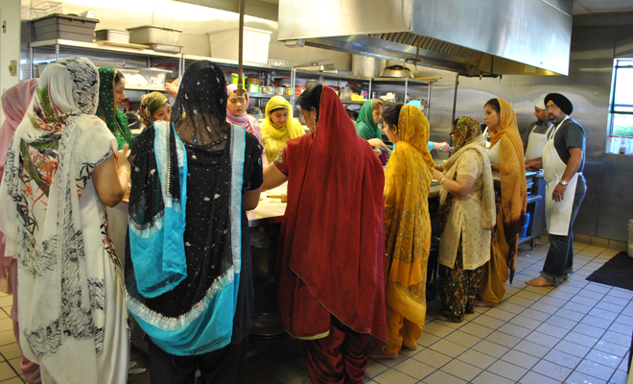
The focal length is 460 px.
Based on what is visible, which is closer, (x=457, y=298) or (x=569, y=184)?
(x=457, y=298)

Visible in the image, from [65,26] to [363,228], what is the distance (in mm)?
3648

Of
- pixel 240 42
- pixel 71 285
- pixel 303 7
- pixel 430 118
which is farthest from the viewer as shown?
pixel 430 118

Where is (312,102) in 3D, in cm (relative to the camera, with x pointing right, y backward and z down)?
(-2, -224, -44)

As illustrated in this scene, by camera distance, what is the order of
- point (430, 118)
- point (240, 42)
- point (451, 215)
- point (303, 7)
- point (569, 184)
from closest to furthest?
point (240, 42) → point (303, 7) → point (451, 215) → point (569, 184) → point (430, 118)

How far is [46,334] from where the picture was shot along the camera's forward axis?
5.75 feet

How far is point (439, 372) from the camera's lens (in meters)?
2.69

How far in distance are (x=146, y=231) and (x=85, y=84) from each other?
65 centimetres

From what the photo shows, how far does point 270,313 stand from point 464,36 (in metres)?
2.06

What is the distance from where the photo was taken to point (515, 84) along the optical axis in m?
6.59

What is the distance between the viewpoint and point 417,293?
9.23 ft

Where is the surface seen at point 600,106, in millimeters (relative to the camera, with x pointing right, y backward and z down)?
(3673, -5906, -1109)

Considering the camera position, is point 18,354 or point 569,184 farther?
point 569,184

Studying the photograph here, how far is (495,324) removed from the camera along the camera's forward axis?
3408 millimetres

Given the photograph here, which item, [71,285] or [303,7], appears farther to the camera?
[303,7]

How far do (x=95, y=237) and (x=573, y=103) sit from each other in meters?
6.23

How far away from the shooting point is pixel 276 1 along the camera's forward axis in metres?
6.45

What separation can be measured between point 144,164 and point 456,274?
2.46 metres

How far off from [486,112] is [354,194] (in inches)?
83.2

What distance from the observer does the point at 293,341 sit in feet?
9.66

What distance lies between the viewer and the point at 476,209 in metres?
3.31

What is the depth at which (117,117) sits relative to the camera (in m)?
2.81

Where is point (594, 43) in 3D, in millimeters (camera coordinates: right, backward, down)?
(3589, -5910, -1915)
